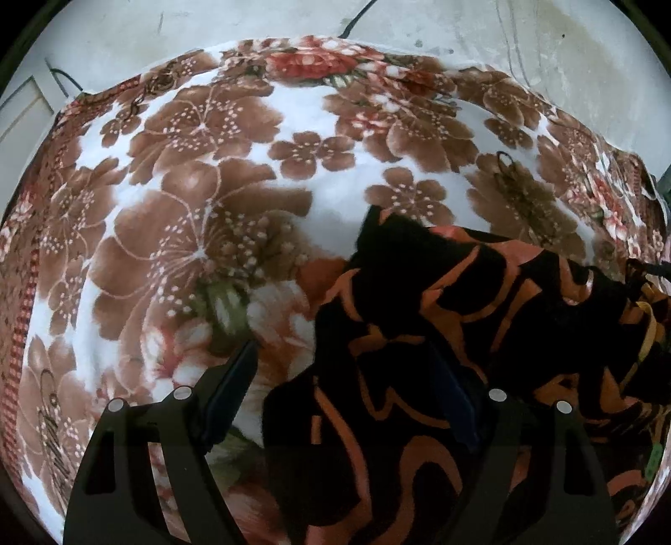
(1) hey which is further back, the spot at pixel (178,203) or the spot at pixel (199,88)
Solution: spot at pixel (199,88)
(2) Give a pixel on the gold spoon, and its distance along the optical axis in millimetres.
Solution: not visible
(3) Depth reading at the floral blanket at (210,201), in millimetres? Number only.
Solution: 195
